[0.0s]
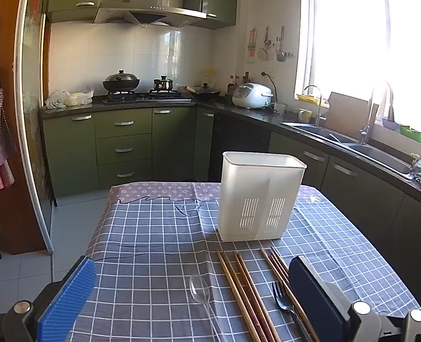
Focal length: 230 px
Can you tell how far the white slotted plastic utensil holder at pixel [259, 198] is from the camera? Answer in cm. 39.0
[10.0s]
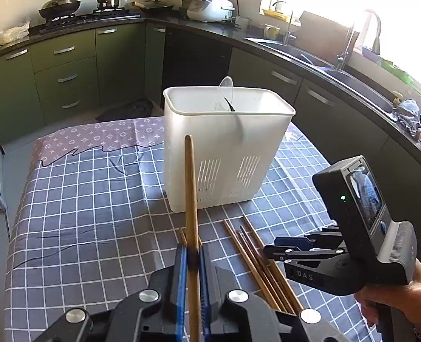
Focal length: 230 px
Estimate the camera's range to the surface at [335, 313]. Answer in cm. 23.5
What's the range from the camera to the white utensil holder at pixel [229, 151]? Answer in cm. 25.8
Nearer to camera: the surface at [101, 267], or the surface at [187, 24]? surface at [101, 267]
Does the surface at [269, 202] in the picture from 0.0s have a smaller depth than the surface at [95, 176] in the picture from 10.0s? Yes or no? no
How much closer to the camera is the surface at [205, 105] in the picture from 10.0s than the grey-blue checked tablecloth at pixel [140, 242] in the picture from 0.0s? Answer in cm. 12.7
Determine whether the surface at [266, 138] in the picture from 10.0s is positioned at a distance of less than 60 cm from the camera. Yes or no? yes
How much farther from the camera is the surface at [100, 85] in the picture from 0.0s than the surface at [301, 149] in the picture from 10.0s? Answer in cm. 143.0
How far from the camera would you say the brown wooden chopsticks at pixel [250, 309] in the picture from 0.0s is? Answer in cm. 27.9
